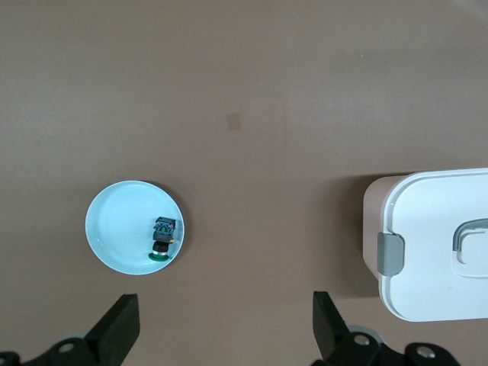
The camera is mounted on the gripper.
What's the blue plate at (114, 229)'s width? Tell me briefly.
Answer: Something like 18.5 cm.
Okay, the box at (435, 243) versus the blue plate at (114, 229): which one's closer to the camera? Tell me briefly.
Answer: That would be the box.
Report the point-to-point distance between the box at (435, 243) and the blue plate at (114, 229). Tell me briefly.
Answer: They're about 54.8 cm apart.
